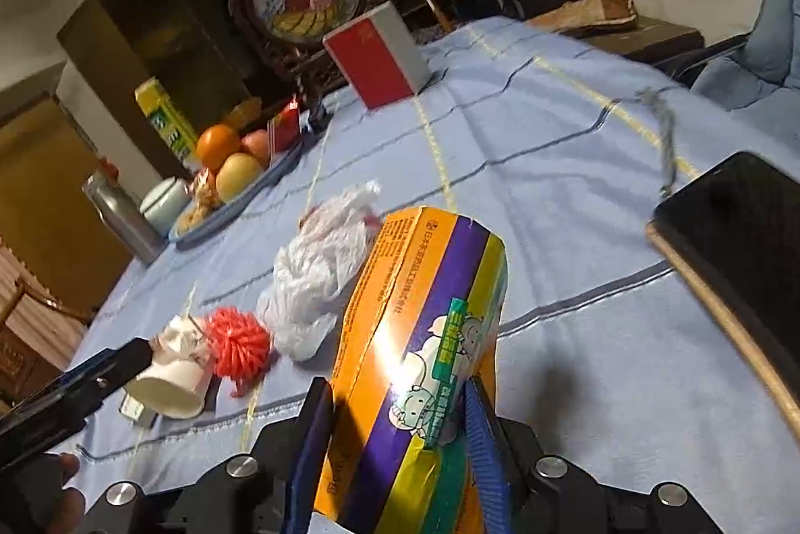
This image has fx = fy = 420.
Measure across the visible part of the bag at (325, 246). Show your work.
Physical span ≈ 12.1 cm
Edge pixels: (277, 350), (354, 187)
Apparent span = √((354 − 277)² + (350 − 187)²) = 180 px
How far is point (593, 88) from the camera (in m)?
0.305
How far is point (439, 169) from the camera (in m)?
0.356
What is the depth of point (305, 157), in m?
0.606
